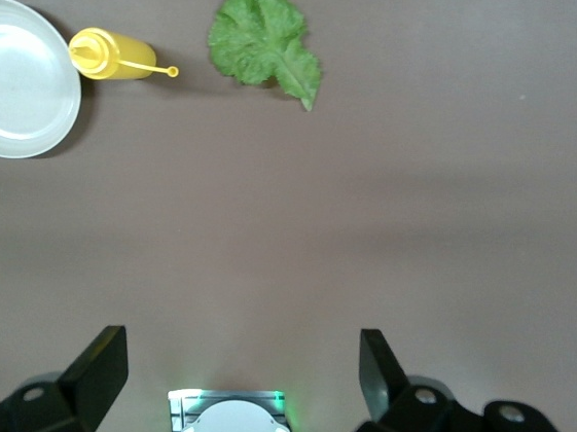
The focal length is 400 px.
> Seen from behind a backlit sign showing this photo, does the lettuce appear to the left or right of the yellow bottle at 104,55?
left
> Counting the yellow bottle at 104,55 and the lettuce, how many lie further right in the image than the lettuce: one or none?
none
